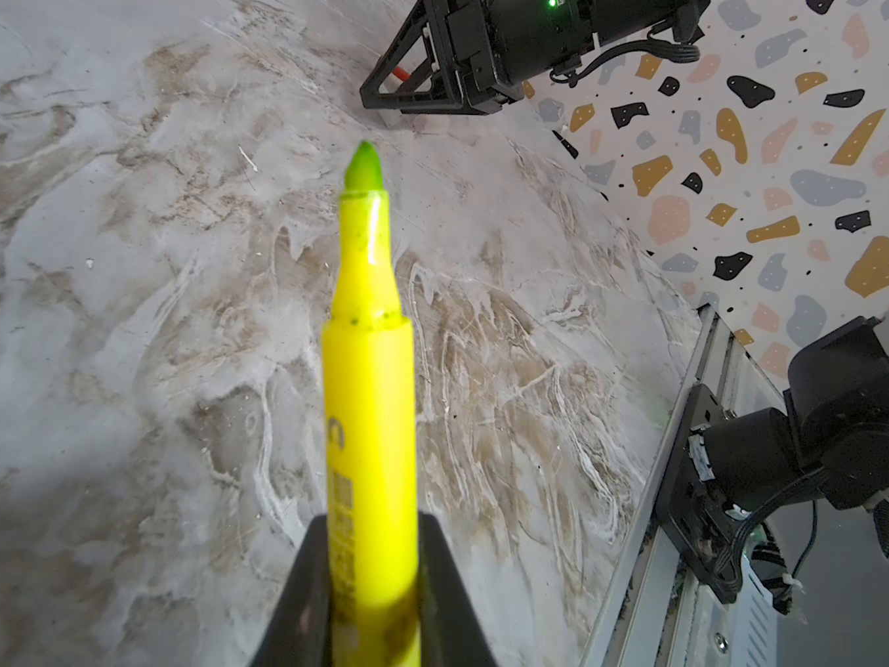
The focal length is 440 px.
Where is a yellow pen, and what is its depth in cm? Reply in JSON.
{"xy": [369, 364], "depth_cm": 6.5}
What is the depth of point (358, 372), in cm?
6.5
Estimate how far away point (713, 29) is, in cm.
53.5
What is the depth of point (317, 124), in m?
0.32
